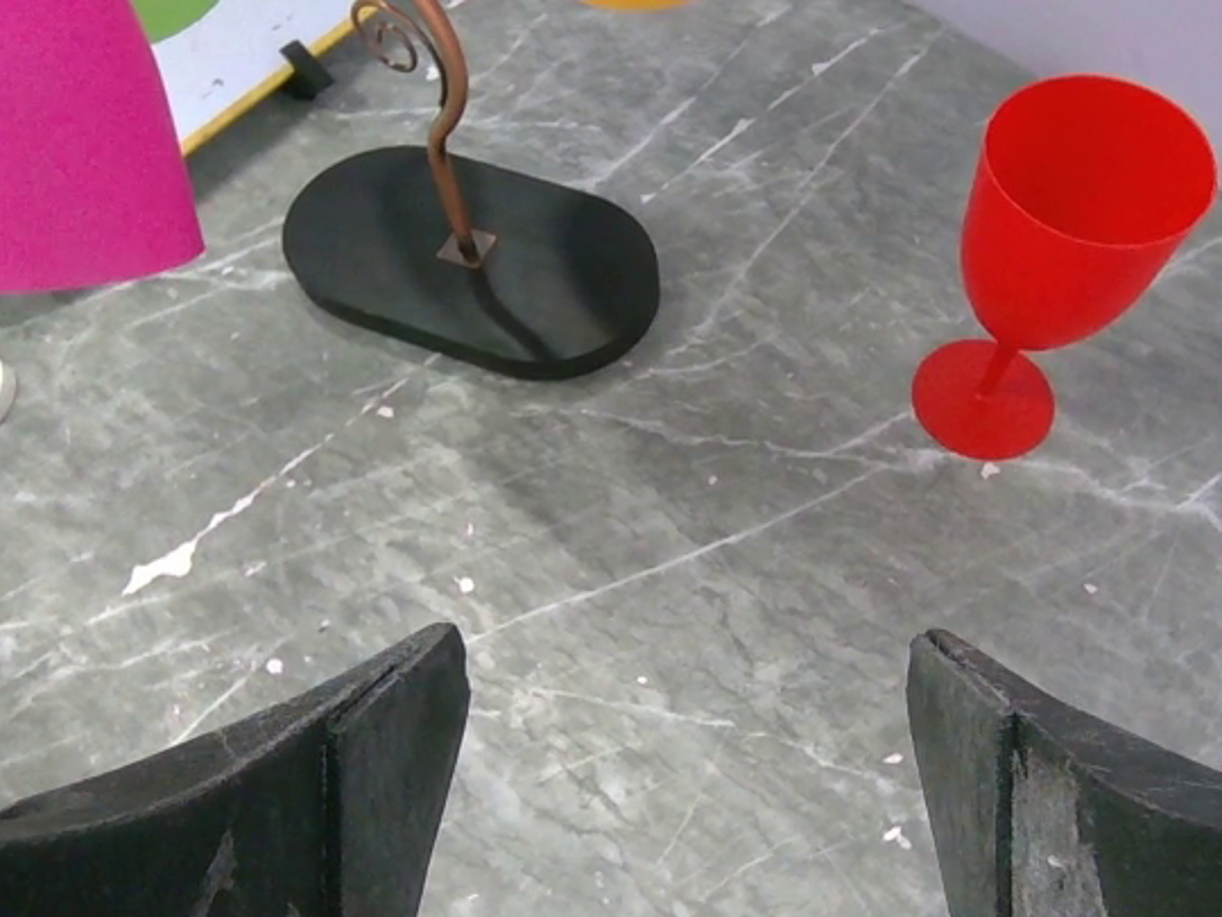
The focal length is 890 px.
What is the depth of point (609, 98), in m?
0.57
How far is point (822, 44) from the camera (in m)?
0.59
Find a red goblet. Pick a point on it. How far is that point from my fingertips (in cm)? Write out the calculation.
Where the fingertips would meet: pixel (702, 637), depth ≈ 14.9 cm
Red goblet: pixel (1098, 170), depth ≈ 35.6 cm
Forward = object depth − fingertip depth = 35.6 − 14.9 = 20.7 cm
Right of the fingertips ≈ 15.6 cm
Down from the fingertips ≈ -16.4 cm
Straight-line distance = √(forward² + right² + down²) = √(20.7² + 15.6² + (-16.4)²) = 30.7 cm
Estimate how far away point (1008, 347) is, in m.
0.42
